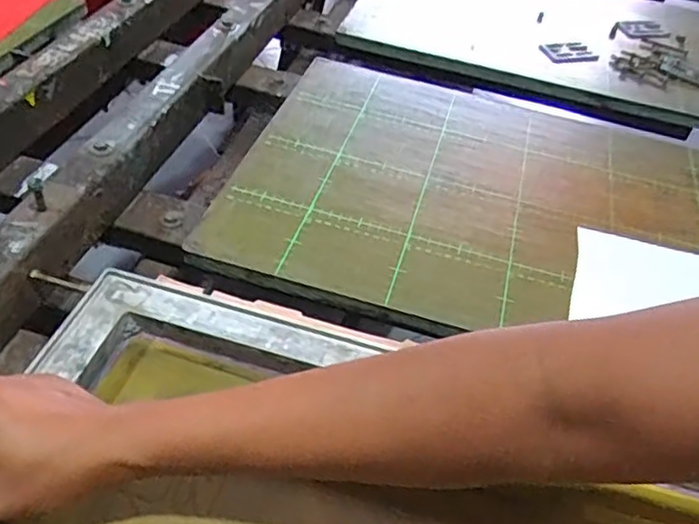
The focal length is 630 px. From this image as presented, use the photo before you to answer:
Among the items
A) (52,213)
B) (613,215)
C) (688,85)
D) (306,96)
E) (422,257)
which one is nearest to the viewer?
(52,213)

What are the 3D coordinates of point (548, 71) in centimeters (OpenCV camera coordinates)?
(28.8, -27.6, 90.7)

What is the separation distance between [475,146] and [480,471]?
0.490 meters

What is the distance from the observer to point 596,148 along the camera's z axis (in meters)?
0.761

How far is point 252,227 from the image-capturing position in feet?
1.994

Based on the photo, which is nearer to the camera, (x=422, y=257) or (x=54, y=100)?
(x=422, y=257)

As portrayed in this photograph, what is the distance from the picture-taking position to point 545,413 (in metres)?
0.306

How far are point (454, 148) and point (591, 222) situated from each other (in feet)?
0.580

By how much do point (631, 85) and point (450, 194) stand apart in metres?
0.392

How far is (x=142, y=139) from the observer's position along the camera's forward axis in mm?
628

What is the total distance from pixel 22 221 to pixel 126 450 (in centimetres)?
26.2

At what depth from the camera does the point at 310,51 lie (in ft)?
3.220

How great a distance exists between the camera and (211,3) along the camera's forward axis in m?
0.988

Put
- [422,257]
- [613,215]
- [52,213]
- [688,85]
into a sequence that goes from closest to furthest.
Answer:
[52,213] → [422,257] → [613,215] → [688,85]

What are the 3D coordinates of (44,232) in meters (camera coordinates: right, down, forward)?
(-0.245, -0.024, 0.520)

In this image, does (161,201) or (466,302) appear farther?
(161,201)

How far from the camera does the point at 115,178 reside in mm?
595

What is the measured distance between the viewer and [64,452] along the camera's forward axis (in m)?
0.345

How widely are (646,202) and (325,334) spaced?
421mm

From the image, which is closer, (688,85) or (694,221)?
(694,221)

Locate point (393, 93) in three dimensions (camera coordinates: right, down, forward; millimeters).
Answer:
(57, -216, 809)

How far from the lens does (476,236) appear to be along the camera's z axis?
2.051 ft

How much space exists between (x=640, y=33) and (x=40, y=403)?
1.003 m
